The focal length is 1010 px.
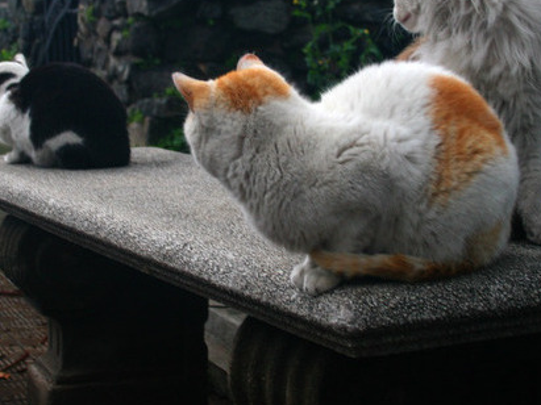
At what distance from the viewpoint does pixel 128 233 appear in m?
2.62

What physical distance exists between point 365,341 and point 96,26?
24.8 feet

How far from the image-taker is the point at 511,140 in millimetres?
2461

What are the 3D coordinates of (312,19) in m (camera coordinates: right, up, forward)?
(0.35, 1.52, 8.28)

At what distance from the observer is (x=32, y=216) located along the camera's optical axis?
3185 millimetres

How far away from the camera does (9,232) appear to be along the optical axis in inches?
146

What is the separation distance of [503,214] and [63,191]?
1663 millimetres

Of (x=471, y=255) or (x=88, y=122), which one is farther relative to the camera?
(x=88, y=122)

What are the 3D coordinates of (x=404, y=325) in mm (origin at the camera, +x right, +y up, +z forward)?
(251, -230, 1903)

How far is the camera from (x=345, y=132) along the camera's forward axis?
82.3 inches

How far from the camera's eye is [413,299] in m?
1.97

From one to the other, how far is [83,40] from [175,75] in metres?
7.44

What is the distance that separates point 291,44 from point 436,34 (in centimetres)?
579

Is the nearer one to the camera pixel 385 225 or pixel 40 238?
pixel 385 225

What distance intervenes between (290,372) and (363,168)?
0.51 metres

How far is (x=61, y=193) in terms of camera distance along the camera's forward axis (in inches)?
128

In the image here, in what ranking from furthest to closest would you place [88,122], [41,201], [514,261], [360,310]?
[88,122]
[41,201]
[514,261]
[360,310]

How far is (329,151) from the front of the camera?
2073 millimetres

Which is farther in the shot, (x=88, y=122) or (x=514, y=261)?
(x=88, y=122)

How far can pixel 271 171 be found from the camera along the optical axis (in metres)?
2.09

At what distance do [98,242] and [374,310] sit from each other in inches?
43.3

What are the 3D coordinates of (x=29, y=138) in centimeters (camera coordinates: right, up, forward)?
(-98, 26, 405)

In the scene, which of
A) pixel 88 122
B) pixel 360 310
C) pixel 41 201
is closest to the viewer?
pixel 360 310
